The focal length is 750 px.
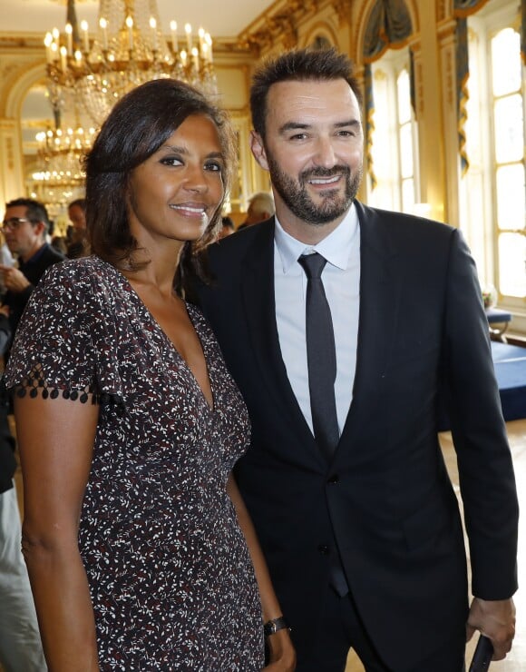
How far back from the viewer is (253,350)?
182cm

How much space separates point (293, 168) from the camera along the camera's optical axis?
1.83m

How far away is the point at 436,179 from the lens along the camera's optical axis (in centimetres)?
911

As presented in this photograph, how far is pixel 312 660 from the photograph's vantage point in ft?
6.22

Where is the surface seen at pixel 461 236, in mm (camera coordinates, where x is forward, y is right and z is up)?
(1841, 485, 243)

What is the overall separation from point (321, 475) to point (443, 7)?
315 inches

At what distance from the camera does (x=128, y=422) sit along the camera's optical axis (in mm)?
1361

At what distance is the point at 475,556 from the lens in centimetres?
187

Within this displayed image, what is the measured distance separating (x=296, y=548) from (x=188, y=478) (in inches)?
21.8

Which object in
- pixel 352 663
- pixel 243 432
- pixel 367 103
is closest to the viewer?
pixel 243 432

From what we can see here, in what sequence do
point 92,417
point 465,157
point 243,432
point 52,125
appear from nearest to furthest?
point 92,417, point 243,432, point 465,157, point 52,125

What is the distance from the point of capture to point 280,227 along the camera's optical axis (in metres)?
1.95

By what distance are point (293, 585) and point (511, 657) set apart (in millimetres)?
1544

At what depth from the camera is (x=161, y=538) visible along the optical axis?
138 centimetres

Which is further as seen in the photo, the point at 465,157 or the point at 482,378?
the point at 465,157

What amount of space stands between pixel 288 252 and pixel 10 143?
13643mm

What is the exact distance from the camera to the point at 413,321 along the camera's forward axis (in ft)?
5.79

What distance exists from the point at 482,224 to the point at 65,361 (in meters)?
8.25

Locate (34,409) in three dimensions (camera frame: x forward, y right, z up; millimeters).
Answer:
(1264, -383, -123)

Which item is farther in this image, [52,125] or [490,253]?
[52,125]

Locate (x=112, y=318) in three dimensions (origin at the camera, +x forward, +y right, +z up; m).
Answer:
(1.38, -0.28, 0.03)

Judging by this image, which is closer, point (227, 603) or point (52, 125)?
point (227, 603)

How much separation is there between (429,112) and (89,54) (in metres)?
4.33
